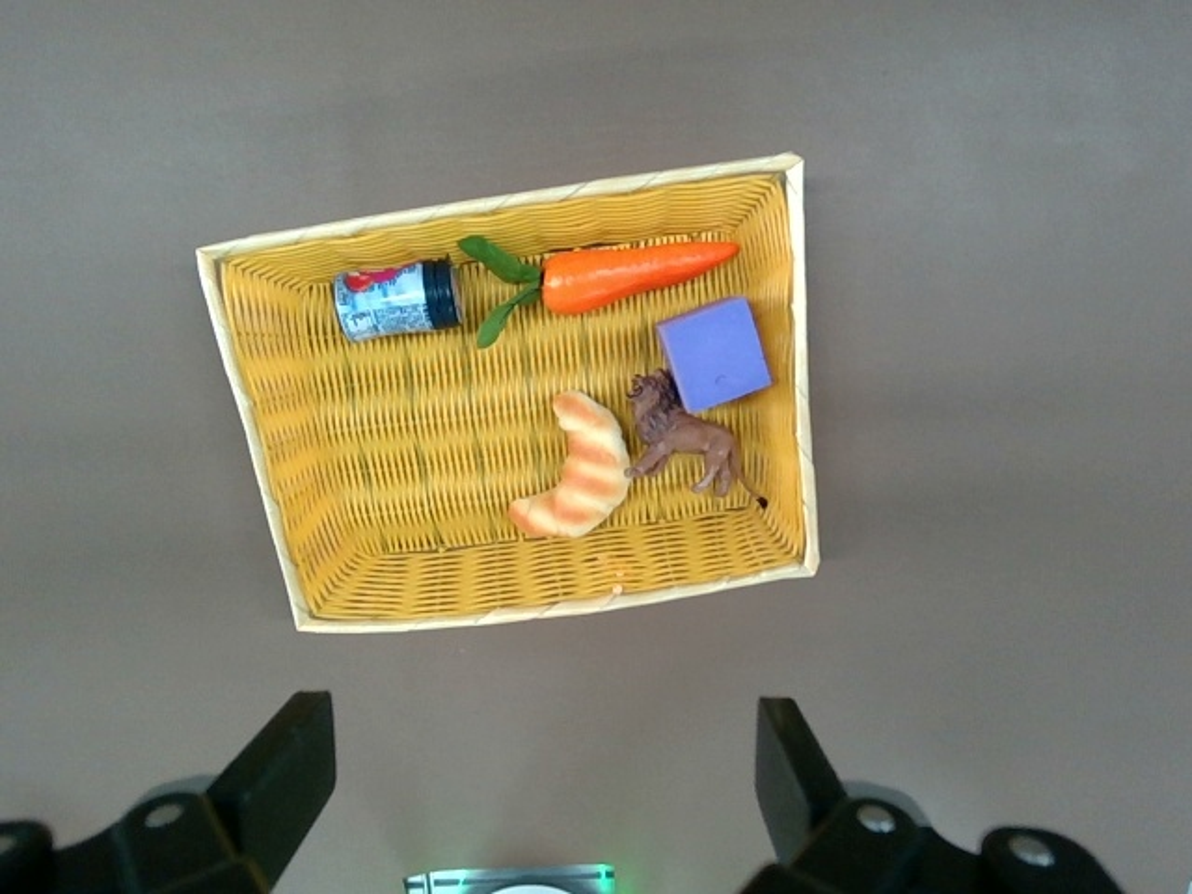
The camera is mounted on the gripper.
Q1. Give me the width of the purple cube, please. Tell me briefly.
A1. The span of the purple cube from edge to edge is 61 mm.

Q2. teleop here, will the yellow basket fit between the pads at 700 mm open? Write 1 for yes and 0 for no.
A2. 1

Q3. How far from the camera would you say the purple cube is? Tell me briefly.
A3. From the viewpoint of this photo, the purple cube is 481 mm away.

